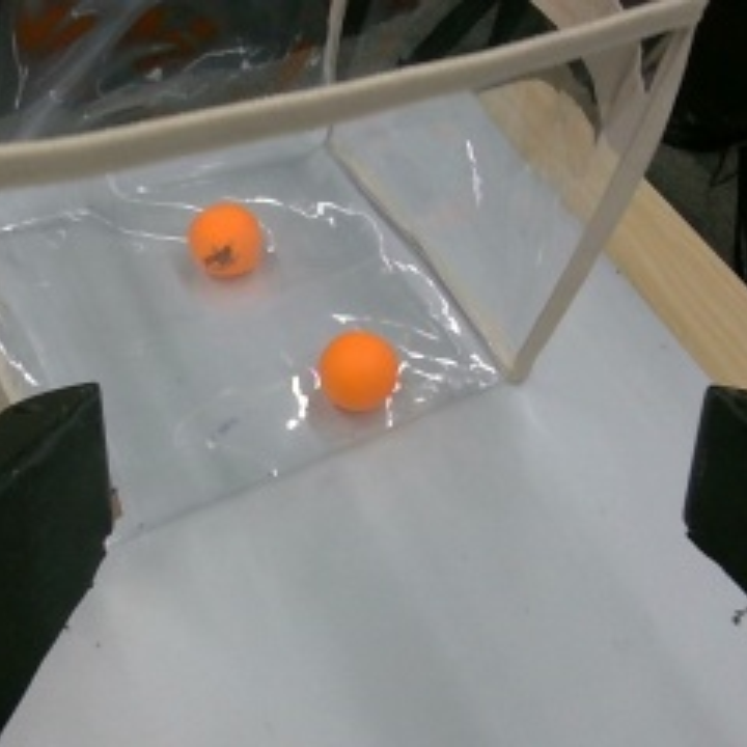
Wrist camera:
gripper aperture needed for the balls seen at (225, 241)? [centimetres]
roughly 4.3 cm
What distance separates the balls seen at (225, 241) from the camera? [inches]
roughly 15.2 in
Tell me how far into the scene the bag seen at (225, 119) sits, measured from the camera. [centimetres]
roughly 14.8 cm
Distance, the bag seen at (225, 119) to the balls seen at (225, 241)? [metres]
roughly 0.242 m
